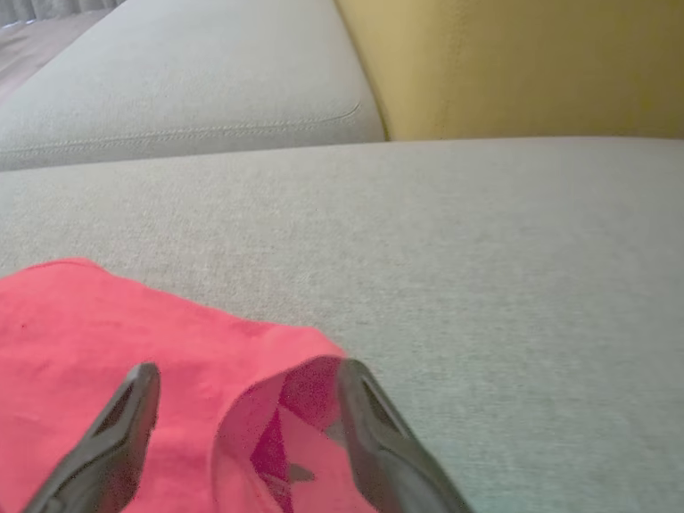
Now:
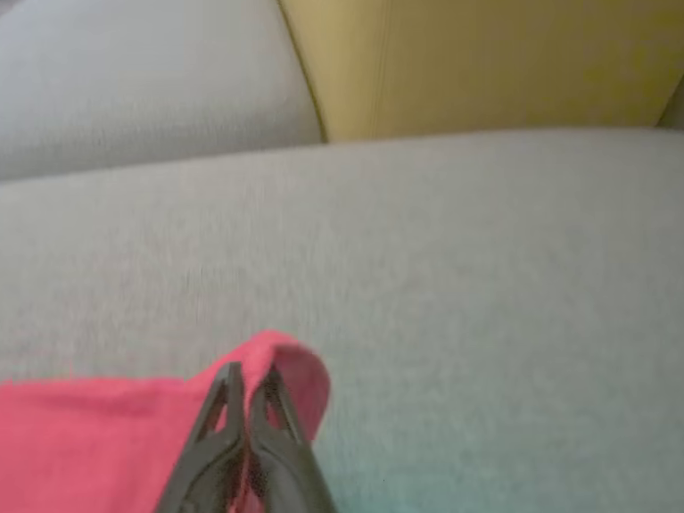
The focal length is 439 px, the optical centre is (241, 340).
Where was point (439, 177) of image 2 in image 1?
[503, 163]
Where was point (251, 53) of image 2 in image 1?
[324, 64]
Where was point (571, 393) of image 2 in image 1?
[614, 316]
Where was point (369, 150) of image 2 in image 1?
[440, 142]
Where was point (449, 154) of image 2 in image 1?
[512, 147]
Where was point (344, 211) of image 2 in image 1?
[421, 184]
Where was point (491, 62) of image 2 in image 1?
[551, 74]
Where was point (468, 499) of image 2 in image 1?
[529, 378]
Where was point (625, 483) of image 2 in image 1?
[657, 376]
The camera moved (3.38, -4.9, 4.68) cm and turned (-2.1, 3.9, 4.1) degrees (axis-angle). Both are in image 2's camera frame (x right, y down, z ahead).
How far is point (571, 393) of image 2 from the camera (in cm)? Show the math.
In image 1: (614, 316)
Lens distortion: too large to triangulate
Depth ≈ 15.6 cm
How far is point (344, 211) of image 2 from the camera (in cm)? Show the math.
In image 1: (421, 184)
Lens distortion: small
With the camera's turn undone = (421, 184) rotated by (2.1, -3.9, -4.1) degrees = (377, 158)
Shift in y = 158 - 211 = -53 px
Pixels from centre = 158 - 340 = -182 px
Depth = (focal length * move down - pixels from centre * move ahead) / shift = (439 * (-4.9) - (-182) * 4.68) / (-53) = (-2151.1 - (-851.76)) / (-53) = -1299.34 / (-53) = 24.5 cm
